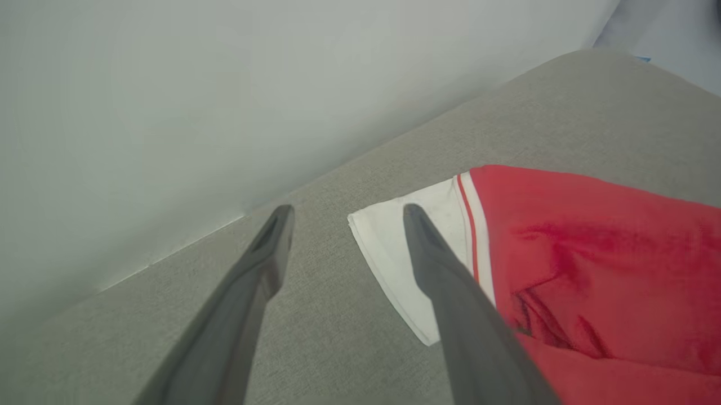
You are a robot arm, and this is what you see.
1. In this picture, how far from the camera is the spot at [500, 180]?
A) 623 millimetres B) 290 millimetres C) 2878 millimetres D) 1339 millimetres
B
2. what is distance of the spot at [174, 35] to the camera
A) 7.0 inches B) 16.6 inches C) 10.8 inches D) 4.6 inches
C
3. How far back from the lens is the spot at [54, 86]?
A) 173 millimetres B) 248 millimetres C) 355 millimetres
B
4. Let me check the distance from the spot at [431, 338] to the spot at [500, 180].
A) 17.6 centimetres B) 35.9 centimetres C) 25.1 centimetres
A
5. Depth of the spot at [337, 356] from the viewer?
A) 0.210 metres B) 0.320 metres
A
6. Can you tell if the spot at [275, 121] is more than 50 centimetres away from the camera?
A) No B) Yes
A
